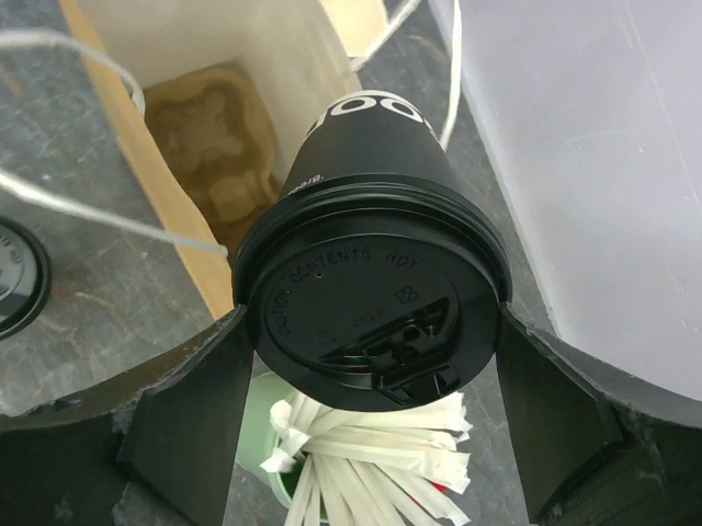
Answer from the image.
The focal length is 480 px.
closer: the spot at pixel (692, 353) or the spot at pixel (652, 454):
the spot at pixel (652, 454)
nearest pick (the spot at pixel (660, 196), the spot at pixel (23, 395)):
the spot at pixel (23, 395)
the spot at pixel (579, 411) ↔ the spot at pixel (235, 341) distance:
0.084 metres
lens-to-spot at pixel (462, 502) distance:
0.579 metres
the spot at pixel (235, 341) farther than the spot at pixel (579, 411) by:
0.044 metres
